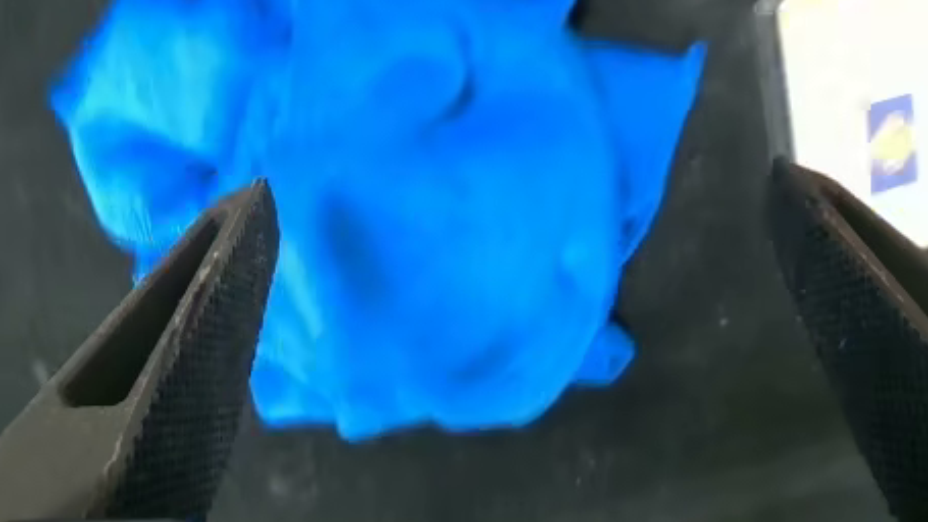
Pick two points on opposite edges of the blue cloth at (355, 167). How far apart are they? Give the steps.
Real size: about 18.1 cm
Endpoints: (79, 163), (666, 173)
Size in pixels = sqrt((666 - 79)^2 + (173 - 163)^2) = 587 px
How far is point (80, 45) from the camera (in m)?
0.203
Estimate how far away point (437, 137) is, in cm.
15.7
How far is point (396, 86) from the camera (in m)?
0.152
